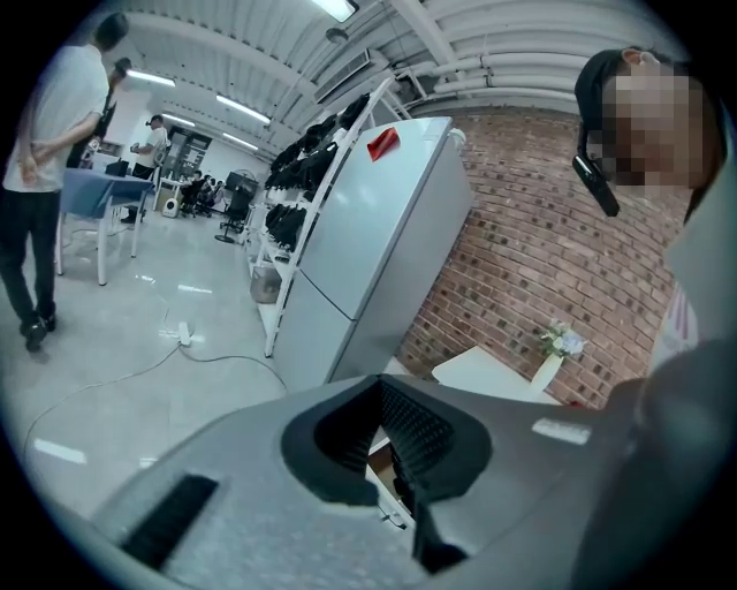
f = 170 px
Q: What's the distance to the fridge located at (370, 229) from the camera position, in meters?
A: 0.625 meters from the camera.
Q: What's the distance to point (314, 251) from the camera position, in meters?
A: 0.853 meters from the camera.
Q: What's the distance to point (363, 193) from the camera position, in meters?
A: 0.679 meters from the camera.
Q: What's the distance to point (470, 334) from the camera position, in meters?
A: 0.882 meters from the camera.
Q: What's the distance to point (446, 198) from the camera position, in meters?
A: 0.689 meters from the camera.
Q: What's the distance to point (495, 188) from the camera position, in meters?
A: 0.875 meters from the camera.
